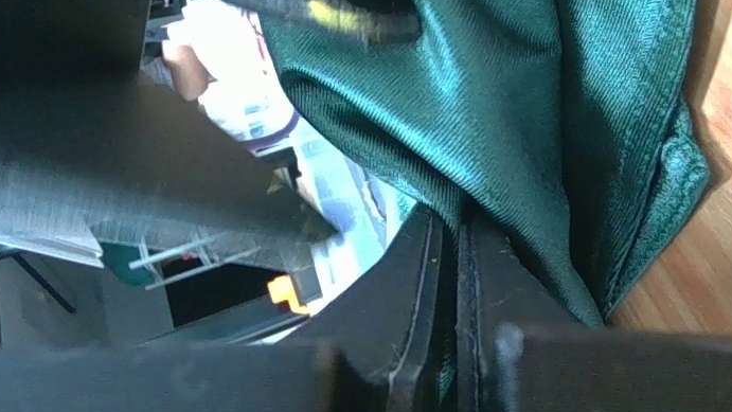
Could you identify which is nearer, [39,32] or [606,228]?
[606,228]

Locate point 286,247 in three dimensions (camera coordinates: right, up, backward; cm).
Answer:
(-1.4, -0.7, -13.0)

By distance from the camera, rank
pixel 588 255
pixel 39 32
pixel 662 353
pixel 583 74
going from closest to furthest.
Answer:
1. pixel 662 353
2. pixel 583 74
3. pixel 588 255
4. pixel 39 32

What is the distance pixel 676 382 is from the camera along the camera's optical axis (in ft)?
0.104

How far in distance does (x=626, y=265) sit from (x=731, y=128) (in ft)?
0.135

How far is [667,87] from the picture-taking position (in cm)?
9.2

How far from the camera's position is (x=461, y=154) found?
0.382 ft

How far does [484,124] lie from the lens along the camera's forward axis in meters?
0.114

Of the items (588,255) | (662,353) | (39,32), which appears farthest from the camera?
(39,32)

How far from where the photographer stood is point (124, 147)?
141 mm

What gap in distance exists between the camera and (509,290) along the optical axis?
9.2 centimetres

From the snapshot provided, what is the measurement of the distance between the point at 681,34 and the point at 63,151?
0.111 m

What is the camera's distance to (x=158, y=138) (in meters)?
0.147

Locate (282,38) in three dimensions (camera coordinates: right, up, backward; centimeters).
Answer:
(-1.6, 3.2, -13.1)

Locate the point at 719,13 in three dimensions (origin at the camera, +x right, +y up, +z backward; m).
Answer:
(0.046, 0.025, -0.081)

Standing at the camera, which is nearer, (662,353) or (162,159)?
(662,353)

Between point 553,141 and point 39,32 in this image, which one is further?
point 39,32

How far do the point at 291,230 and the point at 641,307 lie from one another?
0.070 m

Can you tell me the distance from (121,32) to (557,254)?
0.378ft

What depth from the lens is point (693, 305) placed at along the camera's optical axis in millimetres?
114

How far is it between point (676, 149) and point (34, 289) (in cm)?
362.3

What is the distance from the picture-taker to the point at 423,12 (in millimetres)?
111

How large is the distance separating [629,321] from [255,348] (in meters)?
0.122
